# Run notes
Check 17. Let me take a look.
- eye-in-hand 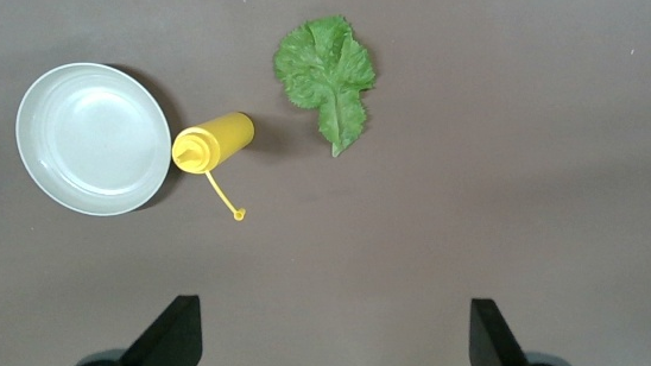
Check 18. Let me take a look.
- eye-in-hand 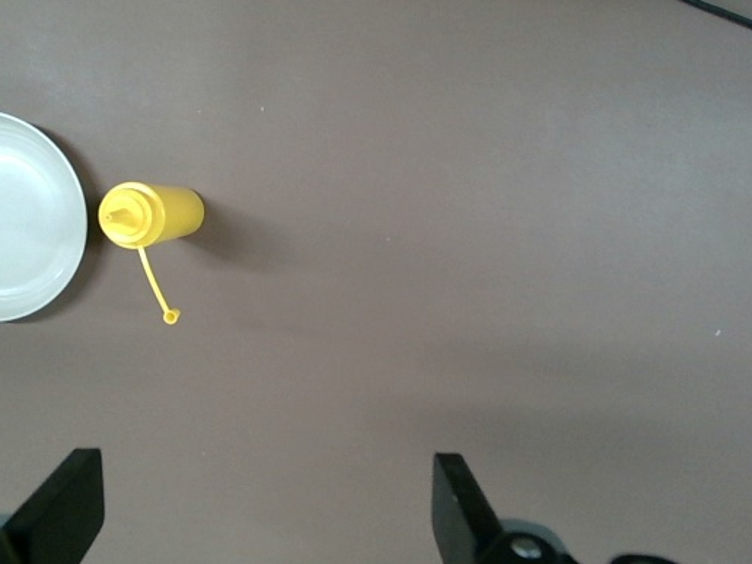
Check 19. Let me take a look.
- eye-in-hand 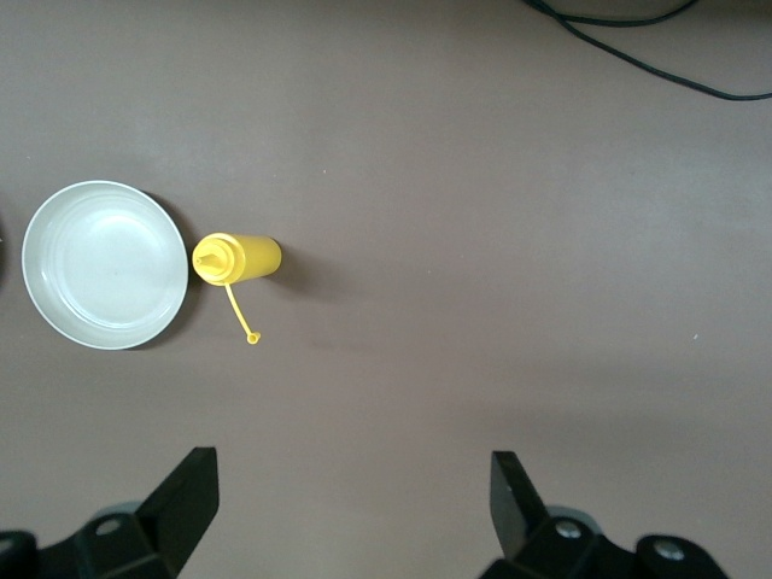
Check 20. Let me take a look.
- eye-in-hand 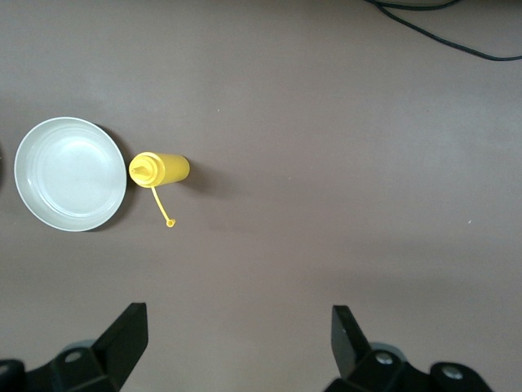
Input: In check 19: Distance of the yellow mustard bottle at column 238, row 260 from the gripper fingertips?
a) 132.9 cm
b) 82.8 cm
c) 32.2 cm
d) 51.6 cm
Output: c
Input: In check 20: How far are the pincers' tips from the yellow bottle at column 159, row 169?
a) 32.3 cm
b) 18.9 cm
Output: a
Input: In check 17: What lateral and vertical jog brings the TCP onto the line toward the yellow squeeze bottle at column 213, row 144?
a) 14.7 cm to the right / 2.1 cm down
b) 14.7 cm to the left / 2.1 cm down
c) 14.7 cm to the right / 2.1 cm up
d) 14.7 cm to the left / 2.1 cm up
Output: d
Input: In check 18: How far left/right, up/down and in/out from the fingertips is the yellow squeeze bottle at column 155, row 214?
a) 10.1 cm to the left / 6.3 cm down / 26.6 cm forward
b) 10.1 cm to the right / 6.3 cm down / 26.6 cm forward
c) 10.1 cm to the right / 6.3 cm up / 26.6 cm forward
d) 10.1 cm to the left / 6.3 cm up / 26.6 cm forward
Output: d
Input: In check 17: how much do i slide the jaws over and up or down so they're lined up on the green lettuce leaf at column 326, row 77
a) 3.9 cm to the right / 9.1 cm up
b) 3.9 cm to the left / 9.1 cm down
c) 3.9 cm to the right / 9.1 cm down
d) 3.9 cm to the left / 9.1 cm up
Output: d
